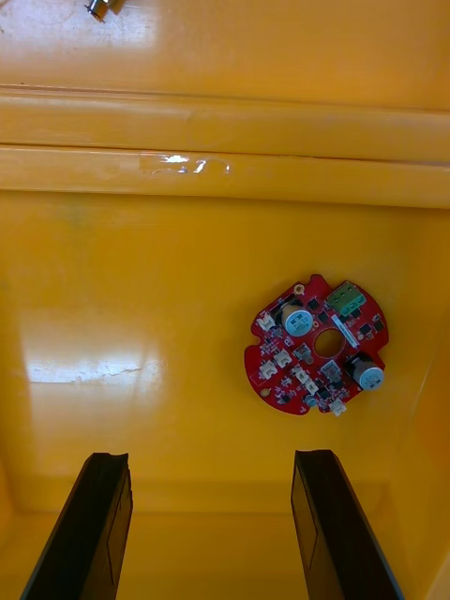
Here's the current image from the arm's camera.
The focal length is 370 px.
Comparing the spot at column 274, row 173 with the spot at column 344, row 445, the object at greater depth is the spot at column 344, row 445.
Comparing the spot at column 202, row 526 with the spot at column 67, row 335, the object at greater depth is the spot at column 202, row 526.
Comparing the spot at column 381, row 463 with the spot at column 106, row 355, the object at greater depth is the spot at column 381, row 463.
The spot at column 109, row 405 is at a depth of twenty-five centimetres.
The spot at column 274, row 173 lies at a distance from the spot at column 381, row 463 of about twenty-five centimetres.
